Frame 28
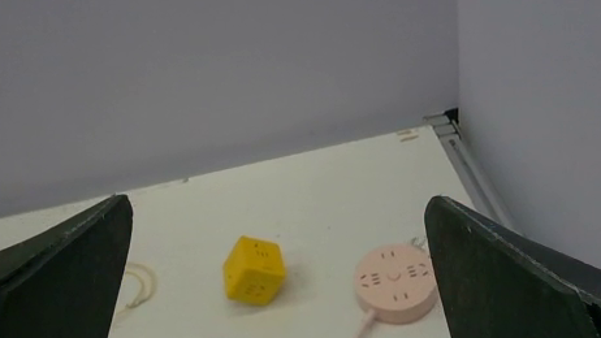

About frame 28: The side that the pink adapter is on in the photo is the right.
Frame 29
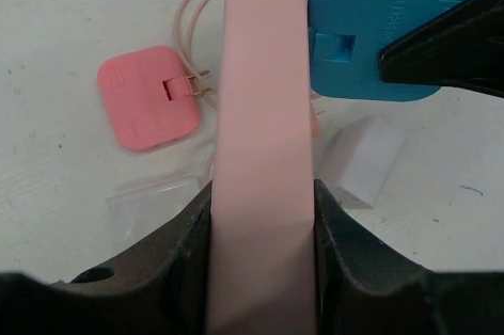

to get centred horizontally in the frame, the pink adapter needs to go right.
